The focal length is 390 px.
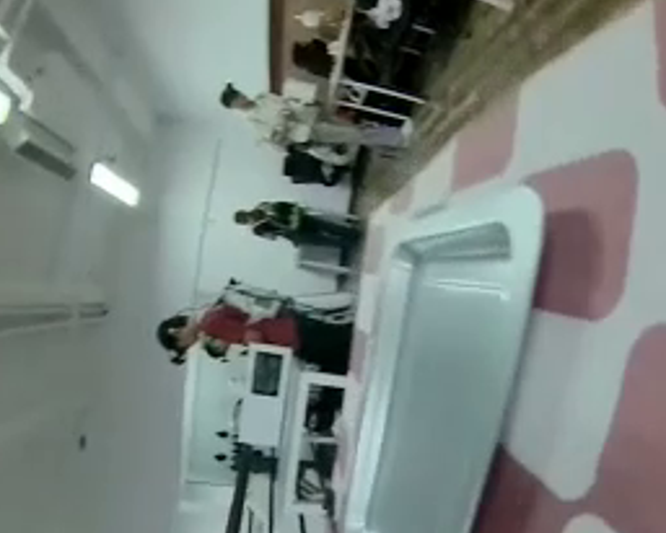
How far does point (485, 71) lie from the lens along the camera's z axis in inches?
83.03

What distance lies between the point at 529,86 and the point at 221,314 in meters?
2.18

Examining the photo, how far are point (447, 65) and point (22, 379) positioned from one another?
496.0 cm

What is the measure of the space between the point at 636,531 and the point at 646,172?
115 millimetres

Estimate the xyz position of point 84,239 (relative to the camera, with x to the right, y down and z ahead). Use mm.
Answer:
(-3182, -461, 4767)

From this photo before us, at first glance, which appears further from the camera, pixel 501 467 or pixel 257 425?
pixel 257 425

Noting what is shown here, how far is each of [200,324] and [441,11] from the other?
2.97 metres

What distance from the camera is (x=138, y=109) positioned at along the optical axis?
5.03m

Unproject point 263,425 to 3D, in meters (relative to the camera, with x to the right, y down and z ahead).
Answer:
(-0.436, 0.936, 2.196)

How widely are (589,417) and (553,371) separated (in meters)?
0.03

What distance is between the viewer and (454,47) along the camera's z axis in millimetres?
2682

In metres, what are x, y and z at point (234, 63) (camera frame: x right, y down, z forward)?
(-1.067, -2.219, 4.188)

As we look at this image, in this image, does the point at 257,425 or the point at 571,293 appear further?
the point at 257,425

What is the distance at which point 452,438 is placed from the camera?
0.689 feet

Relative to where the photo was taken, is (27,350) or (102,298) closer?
(27,350)

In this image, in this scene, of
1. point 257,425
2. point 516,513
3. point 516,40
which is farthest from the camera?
point 257,425

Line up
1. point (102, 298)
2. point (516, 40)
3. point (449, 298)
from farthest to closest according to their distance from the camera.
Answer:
1. point (102, 298)
2. point (516, 40)
3. point (449, 298)

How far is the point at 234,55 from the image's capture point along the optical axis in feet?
13.27

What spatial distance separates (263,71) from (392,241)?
4.53 metres

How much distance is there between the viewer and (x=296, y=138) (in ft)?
11.73

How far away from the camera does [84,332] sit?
195.41 inches

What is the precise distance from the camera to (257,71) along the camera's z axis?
4.31 meters

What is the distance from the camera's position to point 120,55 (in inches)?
158.03
